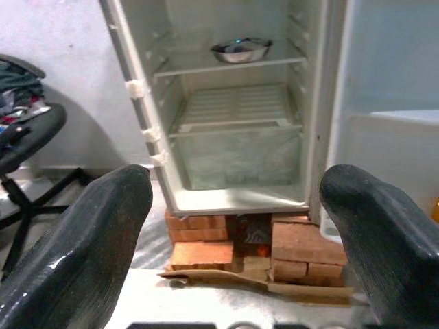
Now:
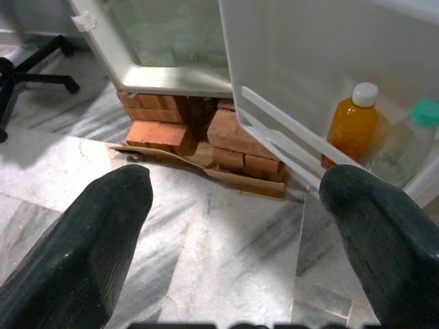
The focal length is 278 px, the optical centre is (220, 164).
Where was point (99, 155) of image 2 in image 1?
[138, 285]
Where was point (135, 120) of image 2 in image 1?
[177, 242]
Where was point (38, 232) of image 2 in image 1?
out of view
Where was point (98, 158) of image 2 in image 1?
[137, 289]
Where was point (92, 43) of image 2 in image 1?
[162, 175]
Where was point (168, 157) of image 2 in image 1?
[218, 277]
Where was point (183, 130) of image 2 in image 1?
[230, 247]
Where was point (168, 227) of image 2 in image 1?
out of view
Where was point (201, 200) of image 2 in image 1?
[266, 320]
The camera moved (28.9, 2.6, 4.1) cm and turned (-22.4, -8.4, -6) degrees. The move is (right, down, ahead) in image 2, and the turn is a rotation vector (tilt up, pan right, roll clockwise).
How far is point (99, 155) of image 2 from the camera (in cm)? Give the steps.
In image 1: (138, 285)
Lens distortion: small
Corrected for the turn = (138, 285) rotated by (22.4, 8.4, 6) degrees = (180, 162)
Shift in x = 180 − 99 = 81 px
Pixels from centre = 180 − 220 = -40 px
Depth = (focal length × move right − pixels from centre × move ahead) / shift = (278 × 28.9 − (-40) × 4.1) / 81 = (8034.2 − (-164)) / 81 = 8198.2 / 81 = 101.2 cm
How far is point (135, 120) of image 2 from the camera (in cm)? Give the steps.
In image 1: (177, 242)
Lens distortion: small
Corrected for the turn = (177, 242) rotated by (22.4, 8.4, 6) degrees = (217, 128)
Shift in x = 217 − 135 = 82 px
Pixels from centre = 217 − 220 = -3 px
Depth = (focal length × move right − pixels from centre × move ahead) / shift = (278 × 28.9 − (-3) × 4.1) / 82 = (8034.2 − (-12.3)) / 82 = 8046.5 / 82 = 98.1 cm
